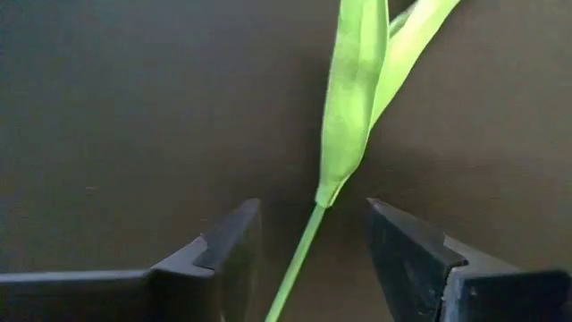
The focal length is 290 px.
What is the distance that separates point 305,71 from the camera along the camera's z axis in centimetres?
11.5

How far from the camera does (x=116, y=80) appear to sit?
0.127m

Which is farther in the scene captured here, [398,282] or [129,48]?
[129,48]

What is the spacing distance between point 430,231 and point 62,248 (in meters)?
0.160

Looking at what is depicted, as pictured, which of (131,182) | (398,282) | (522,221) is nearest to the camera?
(398,282)

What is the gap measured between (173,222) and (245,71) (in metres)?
0.072

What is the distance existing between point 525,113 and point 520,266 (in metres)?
0.058

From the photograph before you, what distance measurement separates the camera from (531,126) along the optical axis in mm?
105

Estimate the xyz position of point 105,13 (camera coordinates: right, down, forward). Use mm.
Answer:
(-82, -65, 125)

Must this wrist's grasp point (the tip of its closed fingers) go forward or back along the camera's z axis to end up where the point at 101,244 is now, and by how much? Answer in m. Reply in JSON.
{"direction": "forward", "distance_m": 0.024}

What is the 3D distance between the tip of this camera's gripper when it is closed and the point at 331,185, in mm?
10

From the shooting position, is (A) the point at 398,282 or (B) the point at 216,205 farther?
(B) the point at 216,205

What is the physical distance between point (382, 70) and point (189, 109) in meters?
0.079

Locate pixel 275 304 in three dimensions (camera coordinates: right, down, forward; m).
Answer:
(-0.007, 0.060, 0.121)

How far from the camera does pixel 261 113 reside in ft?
0.388

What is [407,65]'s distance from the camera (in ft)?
0.331

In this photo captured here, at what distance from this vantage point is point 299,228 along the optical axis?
0.119 meters

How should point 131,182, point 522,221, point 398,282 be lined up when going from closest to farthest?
point 398,282 < point 522,221 < point 131,182

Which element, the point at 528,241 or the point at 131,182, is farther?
the point at 131,182

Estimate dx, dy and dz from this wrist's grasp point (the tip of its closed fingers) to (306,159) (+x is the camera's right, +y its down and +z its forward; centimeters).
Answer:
(-0.5, -1.9, 0.8)

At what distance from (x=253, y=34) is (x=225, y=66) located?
1.7 centimetres

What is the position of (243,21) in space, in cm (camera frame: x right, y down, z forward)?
(-2.0, -5.7, 11.7)

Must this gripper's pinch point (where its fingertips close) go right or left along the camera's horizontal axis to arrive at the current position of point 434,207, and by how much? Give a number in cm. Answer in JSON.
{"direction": "right", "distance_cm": 4.5}

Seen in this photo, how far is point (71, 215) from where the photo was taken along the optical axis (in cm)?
13.5

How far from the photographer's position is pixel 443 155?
0.360ft

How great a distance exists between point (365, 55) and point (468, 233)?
7.8 centimetres

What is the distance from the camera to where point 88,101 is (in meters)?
0.129
